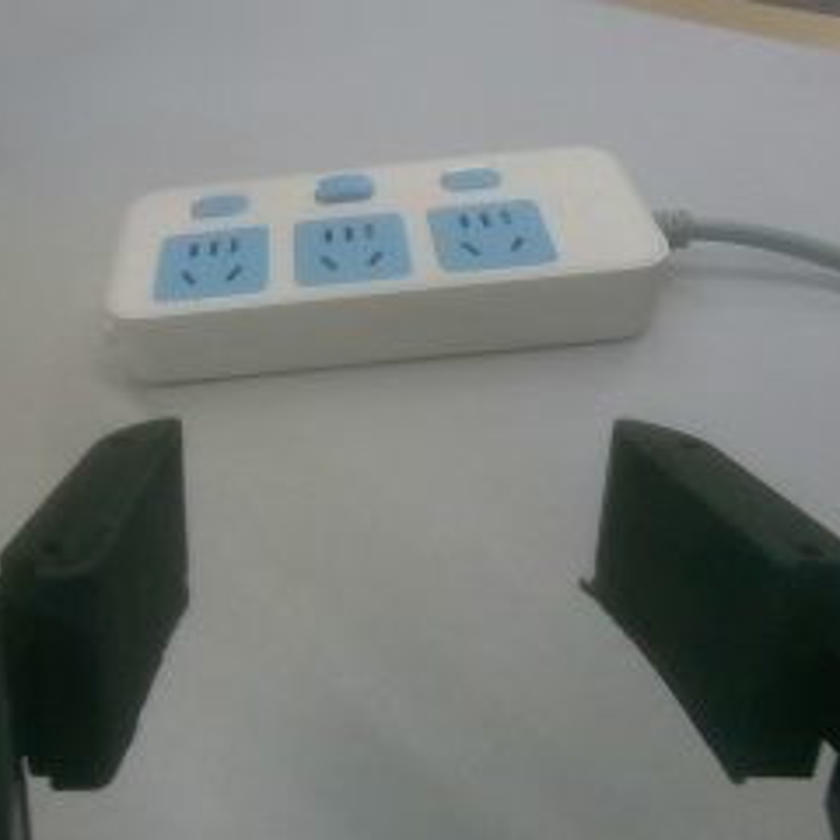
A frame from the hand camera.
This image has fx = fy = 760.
[request] Estimate the distance from the camera to the power strip. Round it.
[reply] 22 cm.
[request] how long the power strip in real life
Round it.
[reply] 17 cm.
